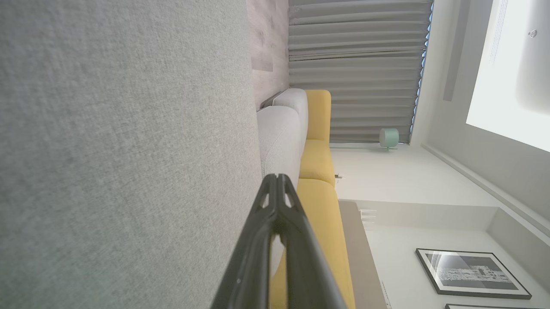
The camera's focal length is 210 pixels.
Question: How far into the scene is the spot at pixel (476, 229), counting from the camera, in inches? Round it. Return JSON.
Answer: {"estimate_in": 76}

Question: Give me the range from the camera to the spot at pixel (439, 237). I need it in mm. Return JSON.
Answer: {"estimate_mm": 1882}

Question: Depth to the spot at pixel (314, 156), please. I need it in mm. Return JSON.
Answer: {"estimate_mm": 2241}

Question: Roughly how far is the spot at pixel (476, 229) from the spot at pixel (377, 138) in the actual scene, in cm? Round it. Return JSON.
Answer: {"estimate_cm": 205}

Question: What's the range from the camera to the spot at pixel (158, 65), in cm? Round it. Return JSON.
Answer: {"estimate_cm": 14}

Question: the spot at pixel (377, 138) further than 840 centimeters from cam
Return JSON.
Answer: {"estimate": false}

